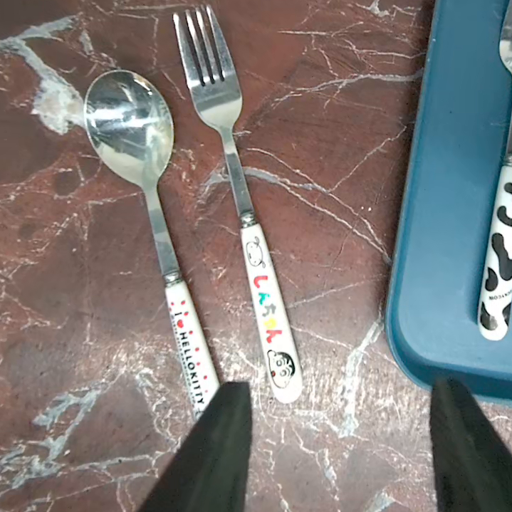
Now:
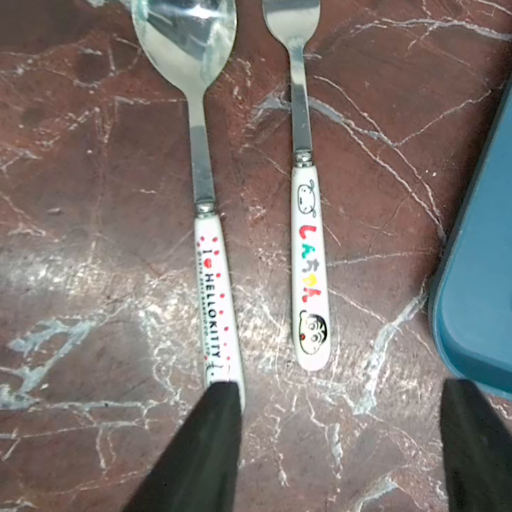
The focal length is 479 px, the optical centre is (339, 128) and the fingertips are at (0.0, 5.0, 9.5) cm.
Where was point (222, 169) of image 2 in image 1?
[184, 242]
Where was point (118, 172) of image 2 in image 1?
[99, 262]
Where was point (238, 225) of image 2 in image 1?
[205, 286]
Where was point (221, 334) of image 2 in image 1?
[202, 382]
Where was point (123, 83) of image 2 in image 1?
[92, 189]
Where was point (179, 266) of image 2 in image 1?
[161, 331]
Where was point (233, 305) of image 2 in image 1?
[211, 356]
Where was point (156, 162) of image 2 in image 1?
[128, 247]
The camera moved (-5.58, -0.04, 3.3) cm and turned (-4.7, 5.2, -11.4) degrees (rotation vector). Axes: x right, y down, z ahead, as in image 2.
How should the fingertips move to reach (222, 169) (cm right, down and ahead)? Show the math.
Same point in image 1: (184, 242)
Lens distortion: small
Corrected for the turn = (184, 242) rotated by (4.7, -5.2, 11.4) degrees = (121, 167)
Shift in x = 121 - 222 = -101 px
Pixels from centre = 121 - 339 = -218 px
Depth = (focal length · move right - pixels from centre · move ahead) / shift = (479 · (-5.58) - (-218) · 3.3) / (-101) = (-2672.82 - (-719.4)) / (-101) = -1953.42 / (-101) = 19.3 cm
Right of the camera = (x - centre x) · depth / focal length = (222 - 339) · 19.3 / 479 = -4.7 cm
Down from the camera = (y - centre y) · depth / focal length = (169 - 128) · 19.3 / 479 = 1.7 cm
From the fingertips = (right, down, depth) - fingertips = (-4.7, 1.7, 19.3) - (0.0, 5.0, 9.5) = (-4.7, -3.3, 9.8) cm
Is that point where the fingertips would close? no
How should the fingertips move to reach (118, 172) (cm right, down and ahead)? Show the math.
Same point in image 1: (99, 262)
Lens distortion: small
Corrected for the turn = (99, 262) rotated by (4.7, -5.2, 11.4) degrees = (27, 171)
Shift in x = 27 - 118 = -91 px
Pixels from centre = 27 - 339 = -312 px
Depth = (focal length · move right - pixels from centre · move ahead) / shift = (479 · (-5.58) - (-312) · 3.3) / (-91) = (-2672.82 - (-1029.6)) / (-91) = -1643.22 / (-91) = 18.1 cm
Right of the camera = (x - centre x) · depth / focal length = (118 - 339) · 18.1 / 479 = -8.4 cm
Down from the camera = (y - centre y) · depth / focal length = (172 - 128) · 18.1 / 479 = 1.7 cm
From the fingertips = (right, down, depth) - fingertips = (-8.4, 1.7, 18.1) - (0.0, 5.0, 9.5) = (-8.4, -3.3, 8.6) cm
Is that point where the fingertips would close? no
